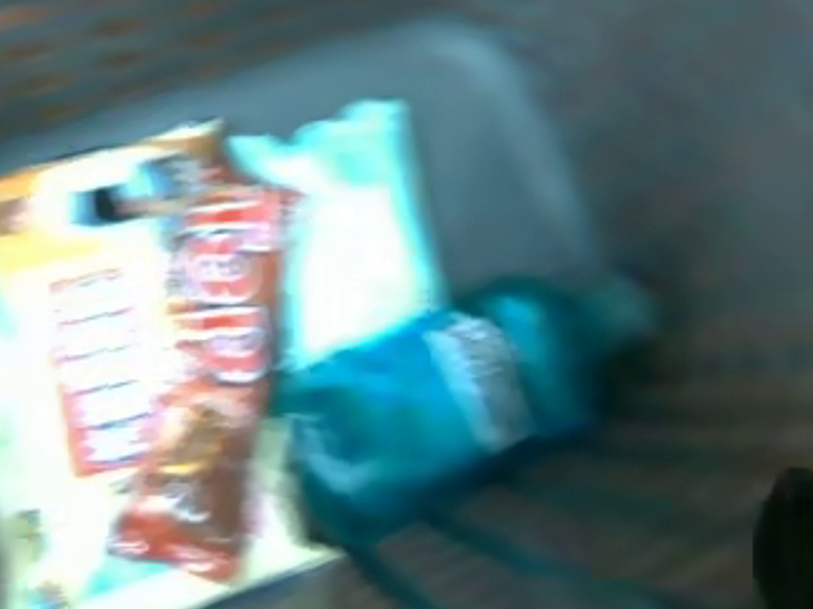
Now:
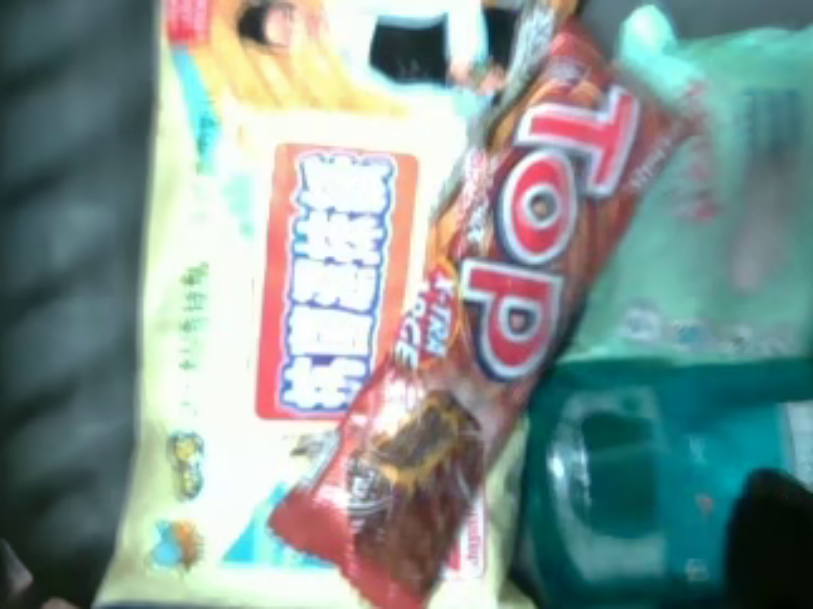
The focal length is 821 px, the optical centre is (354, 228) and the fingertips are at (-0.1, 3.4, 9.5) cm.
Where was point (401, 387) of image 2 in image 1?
[170, 412]
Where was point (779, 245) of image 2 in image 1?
[395, 244]
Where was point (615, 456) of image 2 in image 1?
[338, 411]
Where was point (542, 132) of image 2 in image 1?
[199, 224]
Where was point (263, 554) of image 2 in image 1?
[116, 578]
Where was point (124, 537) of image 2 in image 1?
out of view
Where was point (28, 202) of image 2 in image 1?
out of view
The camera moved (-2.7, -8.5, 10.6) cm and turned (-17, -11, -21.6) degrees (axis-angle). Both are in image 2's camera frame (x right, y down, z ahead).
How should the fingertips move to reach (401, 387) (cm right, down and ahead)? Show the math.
In image 1: (170, 412)
Lens distortion: small
Without the rotation = (170, 412) rotated by (17, 11, 21.6) degrees = (322, 120)
Shift in y = 120 - 387 = -267 px
Pixels from centre = 120 - 228 = -108 px
Depth = (focal length * move down - pixels from centre * move ahead) / shift = (821 * (-8.5) - (-108) * 10.6) / (-267) = (-6978.5 - (-1144.8)) / (-267) = -5833.7 / (-267) = 21.8 cm
Right of the camera = (x - centre x) * depth / focal length = (401 - 354) * 21.8 / 821 = 1.2 cm
Down from the camera = (y - centre y) * depth / focal length = (387 - 228) * 21.8 / 821 = 4.2 cm
From the fingertips = (right, down, depth) - fingertips = (1.2, 4.2, 21.8) - (-0.1, 3.4, 9.5) = (1.3, 0.8, 12.3) cm
Between the fingers? no
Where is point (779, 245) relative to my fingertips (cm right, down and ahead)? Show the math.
In image 1: (395, 244)
Lens distortion: small
Without the rotation = (395, 244) rotated by (17, 11, 21.6) degrees = (597, 43)
Shift in y = 43 - 245 = -202 px
Pixels from centre = 43 - 228 = -185 px
Depth = (focal length * move down - pixels from centre * move ahead) / shift = (821 * (-8.5) - (-185) * 10.6) / (-202) = (-6978.5 - (-1961)) / (-202) = -5017.5 / (-202) = 24.8 cm
Right of the camera = (x - centre x) * depth / focal length = (779 - 354) * 24.8 / 821 = 12.8 cm
Down from the camera = (y - centre y) * depth / focal length = (245 - 228) * 24.8 / 821 = 0.5 cm
From the fingertips = (right, down, depth) - fingertips = (12.8, 0.5, 24.8) - (-0.1, 3.4, 9.5) = (12.9, -2.9, 15.3) cm
Between the fingers? no
